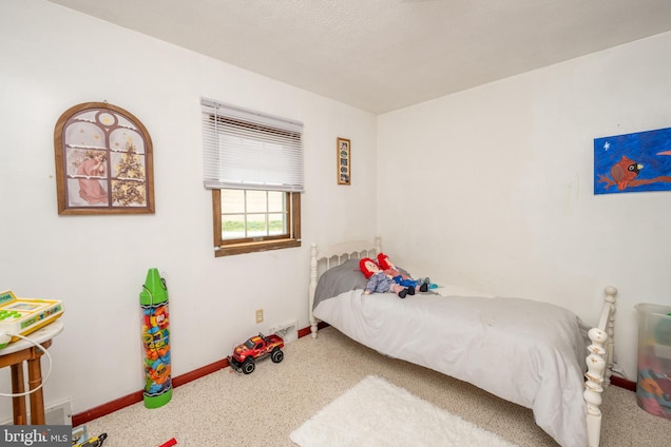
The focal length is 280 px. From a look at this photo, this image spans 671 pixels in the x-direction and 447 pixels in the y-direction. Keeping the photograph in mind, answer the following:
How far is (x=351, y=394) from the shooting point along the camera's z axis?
6.89ft

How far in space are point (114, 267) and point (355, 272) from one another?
1.94m

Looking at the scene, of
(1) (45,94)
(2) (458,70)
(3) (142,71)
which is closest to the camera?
(1) (45,94)

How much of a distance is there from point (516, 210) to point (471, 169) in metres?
0.60

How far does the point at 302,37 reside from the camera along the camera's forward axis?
2018mm

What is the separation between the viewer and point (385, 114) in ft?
12.1

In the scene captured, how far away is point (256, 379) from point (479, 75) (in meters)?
3.33

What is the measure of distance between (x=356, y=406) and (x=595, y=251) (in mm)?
2253

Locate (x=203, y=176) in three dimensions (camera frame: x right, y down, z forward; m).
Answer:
(-1.09, -0.38, 2.32)

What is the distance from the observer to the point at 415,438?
1.70m

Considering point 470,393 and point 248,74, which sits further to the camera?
point 248,74

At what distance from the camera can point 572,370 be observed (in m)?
1.51

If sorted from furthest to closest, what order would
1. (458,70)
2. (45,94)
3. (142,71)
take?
(458,70) > (142,71) > (45,94)

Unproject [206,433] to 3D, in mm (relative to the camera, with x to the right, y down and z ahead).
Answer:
(-800, 1305, 1744)

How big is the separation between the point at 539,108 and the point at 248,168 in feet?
8.70

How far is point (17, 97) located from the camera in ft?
5.27

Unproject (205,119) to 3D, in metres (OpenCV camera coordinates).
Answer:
(-1.06, -0.85, 2.30)

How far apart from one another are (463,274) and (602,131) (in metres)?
1.68

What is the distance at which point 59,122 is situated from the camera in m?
1.71

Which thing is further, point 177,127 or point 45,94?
point 177,127

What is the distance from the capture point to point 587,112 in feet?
7.49

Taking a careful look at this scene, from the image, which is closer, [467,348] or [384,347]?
[467,348]

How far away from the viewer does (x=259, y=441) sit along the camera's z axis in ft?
5.53
